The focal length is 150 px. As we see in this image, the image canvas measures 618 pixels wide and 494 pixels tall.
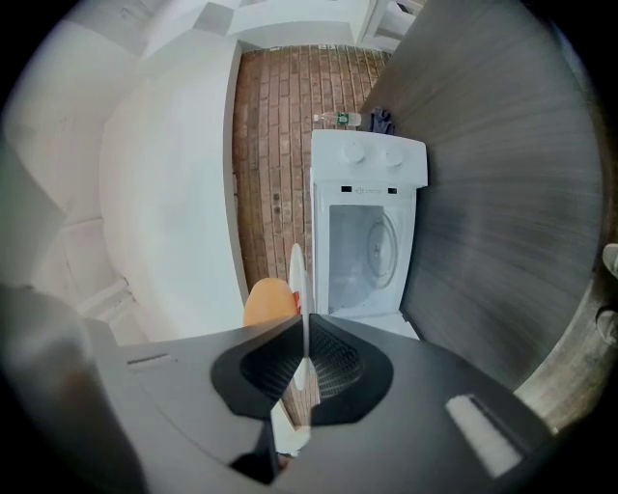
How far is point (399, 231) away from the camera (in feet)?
1.067

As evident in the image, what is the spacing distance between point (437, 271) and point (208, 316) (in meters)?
1.231

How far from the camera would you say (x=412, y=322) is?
300 millimetres

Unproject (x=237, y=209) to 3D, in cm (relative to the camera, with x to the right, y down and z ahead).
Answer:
(-40.8, -20.1, 76.3)

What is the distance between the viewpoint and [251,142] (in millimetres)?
665

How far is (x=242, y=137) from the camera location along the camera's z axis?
65.5cm

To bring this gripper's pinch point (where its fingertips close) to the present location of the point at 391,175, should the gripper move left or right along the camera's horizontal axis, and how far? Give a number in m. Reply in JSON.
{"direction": "right", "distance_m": 0.164}

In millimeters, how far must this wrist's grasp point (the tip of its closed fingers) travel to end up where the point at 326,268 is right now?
224

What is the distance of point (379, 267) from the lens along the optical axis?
1.413ft

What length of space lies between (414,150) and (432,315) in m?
0.345

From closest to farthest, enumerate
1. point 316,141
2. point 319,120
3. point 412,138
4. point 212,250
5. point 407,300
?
point 316,141 < point 412,138 < point 407,300 < point 319,120 < point 212,250

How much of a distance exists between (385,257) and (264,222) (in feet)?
2.087

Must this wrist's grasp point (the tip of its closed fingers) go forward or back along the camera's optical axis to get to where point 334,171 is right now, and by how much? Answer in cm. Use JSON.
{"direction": "forward", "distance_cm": 13.7}

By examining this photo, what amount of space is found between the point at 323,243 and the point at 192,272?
34.55 inches

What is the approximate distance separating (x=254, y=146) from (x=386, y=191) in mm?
739

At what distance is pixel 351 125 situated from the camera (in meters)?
0.605

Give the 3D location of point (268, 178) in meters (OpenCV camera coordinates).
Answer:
(-0.214, -0.360, 0.721)

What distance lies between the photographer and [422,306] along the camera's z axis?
0.277 m

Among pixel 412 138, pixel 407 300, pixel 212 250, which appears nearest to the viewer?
pixel 412 138

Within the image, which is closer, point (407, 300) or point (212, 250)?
point (407, 300)

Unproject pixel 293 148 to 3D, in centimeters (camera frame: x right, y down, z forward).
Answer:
(-8.3, -50.8, 67.4)

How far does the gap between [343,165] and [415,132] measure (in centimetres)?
22.6

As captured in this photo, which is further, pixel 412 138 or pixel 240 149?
pixel 240 149

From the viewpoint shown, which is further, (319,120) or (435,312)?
(319,120)

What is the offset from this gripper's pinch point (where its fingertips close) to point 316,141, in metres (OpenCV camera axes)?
(0.020, -0.236, 0.118)

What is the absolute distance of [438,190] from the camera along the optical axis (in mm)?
224

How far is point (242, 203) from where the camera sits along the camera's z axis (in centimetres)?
76.0
